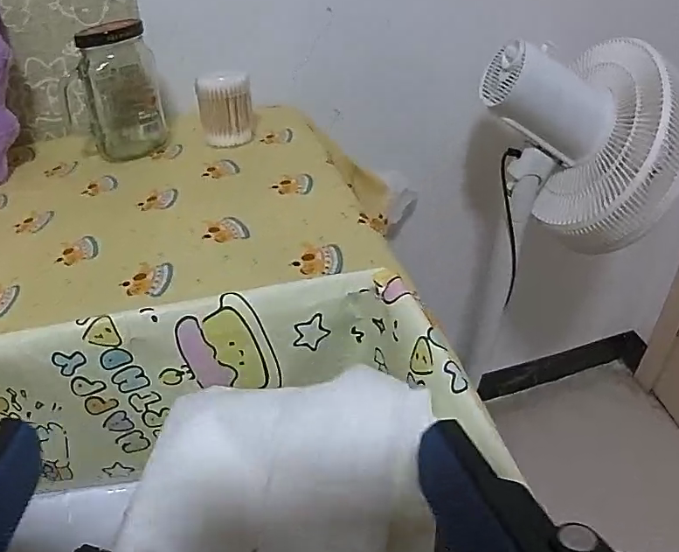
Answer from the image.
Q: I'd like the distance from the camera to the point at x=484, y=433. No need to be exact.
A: roughly 14 cm
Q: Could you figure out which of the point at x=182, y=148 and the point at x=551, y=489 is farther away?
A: the point at x=551, y=489
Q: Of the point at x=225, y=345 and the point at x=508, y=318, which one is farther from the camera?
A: the point at x=508, y=318
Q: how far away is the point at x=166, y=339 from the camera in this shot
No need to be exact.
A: roughly 18 cm
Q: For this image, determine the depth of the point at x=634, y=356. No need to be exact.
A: roughly 126 cm
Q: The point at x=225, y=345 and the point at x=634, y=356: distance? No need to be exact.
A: roughly 137 cm
